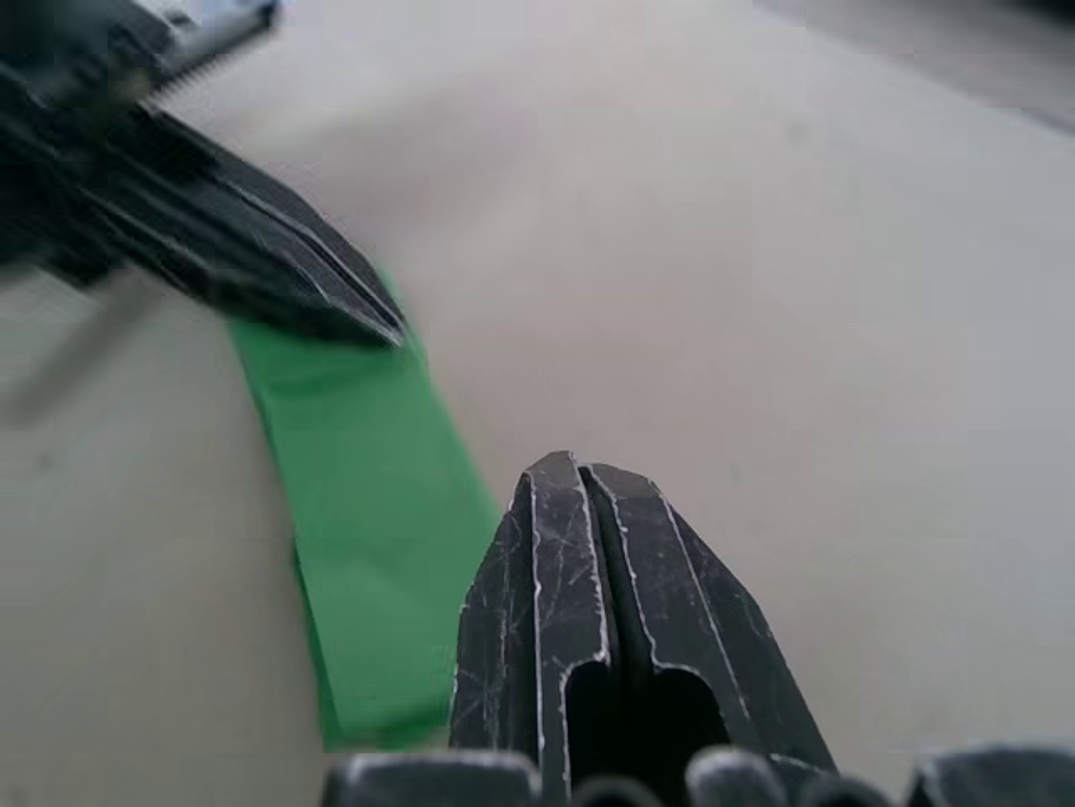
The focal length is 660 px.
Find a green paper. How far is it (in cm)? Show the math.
Pixel: (393, 513)
Edges: (296, 540), (488, 497)
Apparent span = √((488 − 296)² + (540 − 497)²) = 197 px
Physical span ≈ 3.8 cm
Distance = focal length × physical span / apparent span = 660 × 3.8 / 197 = 12.7 cm
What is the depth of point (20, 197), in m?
0.14
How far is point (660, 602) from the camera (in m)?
0.07
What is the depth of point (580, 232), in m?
0.18
